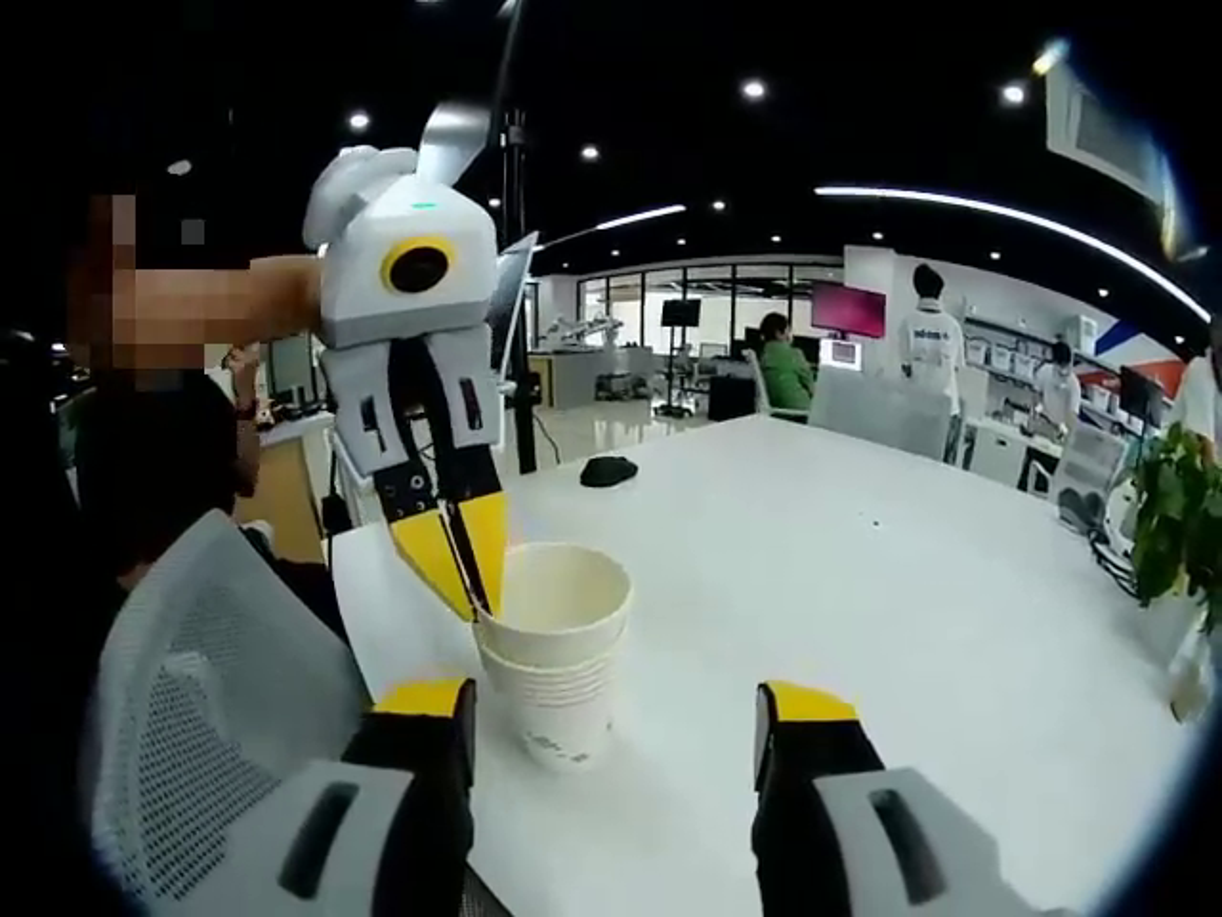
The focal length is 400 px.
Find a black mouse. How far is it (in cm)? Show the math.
Pixel: (608, 469)
Endpoints: (583, 471), (636, 471)
Span in the image = 636 - 583 = 53 px
True span ≈ 8.7 cm
Distance = focal length * true span / span in the image = 400 * 8.7 / 53 = 65.7 cm
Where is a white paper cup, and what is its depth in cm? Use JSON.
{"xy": [566, 597], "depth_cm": 20.9}
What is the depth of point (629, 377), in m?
5.212
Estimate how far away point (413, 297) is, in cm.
13.4
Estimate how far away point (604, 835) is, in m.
0.157
